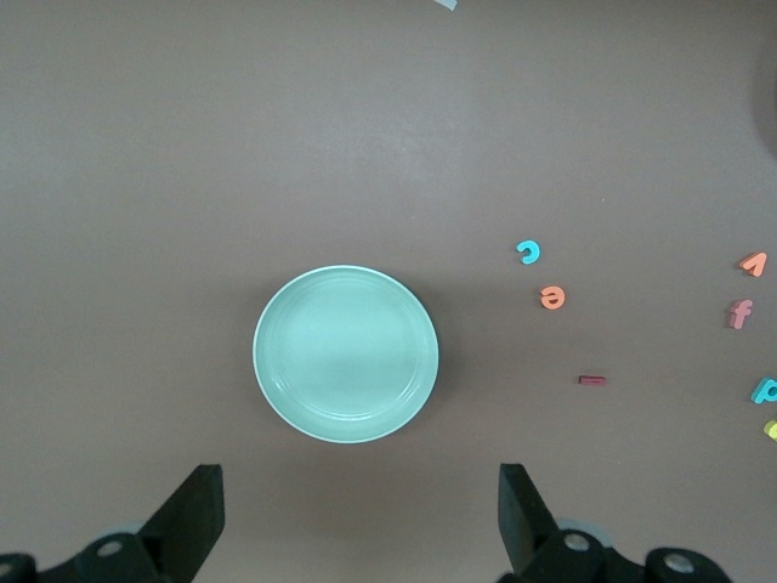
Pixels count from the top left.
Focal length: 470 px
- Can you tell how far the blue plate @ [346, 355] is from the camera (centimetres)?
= 52.3
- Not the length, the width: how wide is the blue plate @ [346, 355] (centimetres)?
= 19.6
